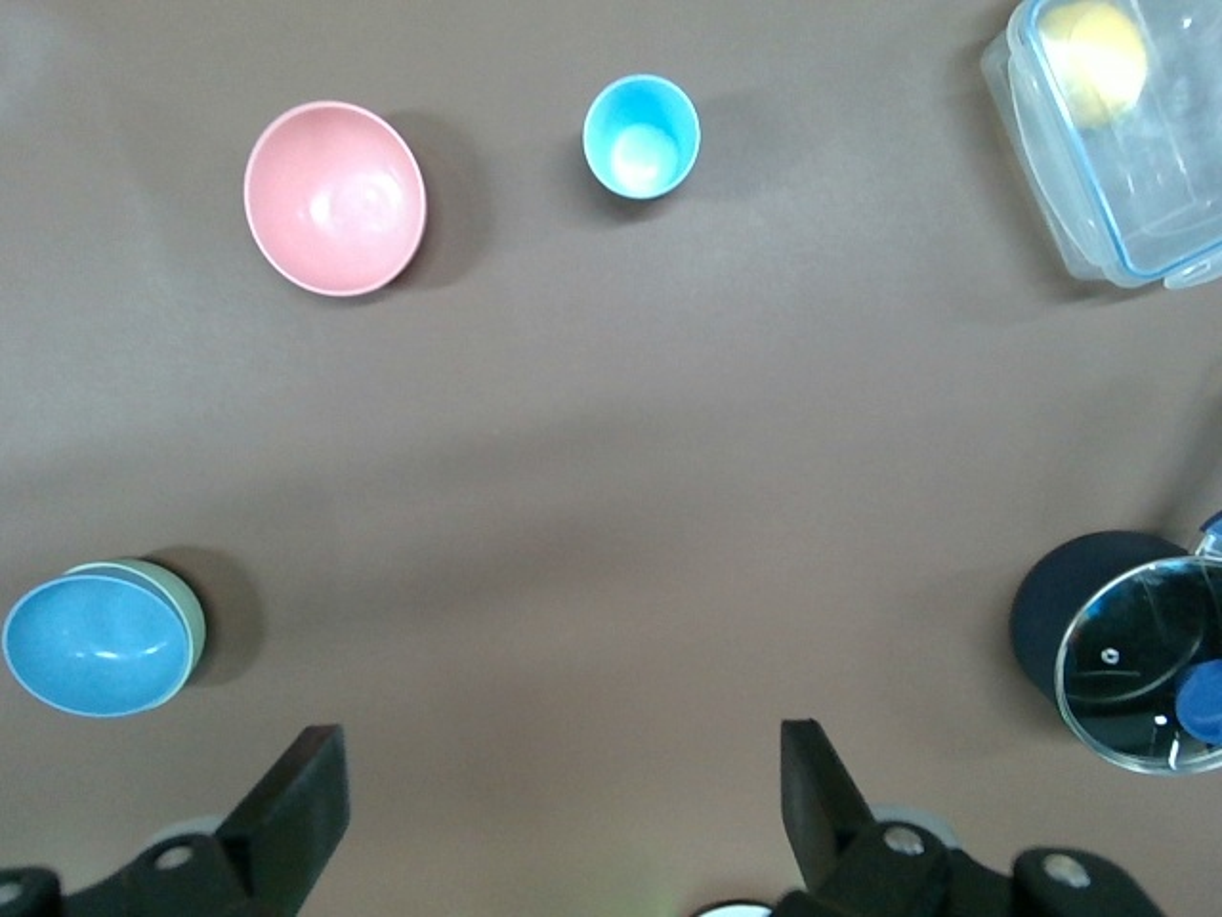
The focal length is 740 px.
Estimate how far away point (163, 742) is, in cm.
69.9
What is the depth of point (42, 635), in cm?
62.5
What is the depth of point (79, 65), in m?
0.571
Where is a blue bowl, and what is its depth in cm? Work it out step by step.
Pixel: (96, 644)
Edges: (96, 575), (96, 715)
Size in the image = 715 - 575 = 140 px
Actual size ≈ 12.1 cm
Distance = focal length · actual size / size in the image = 740 · 12.1 / 140 = 64.0 cm
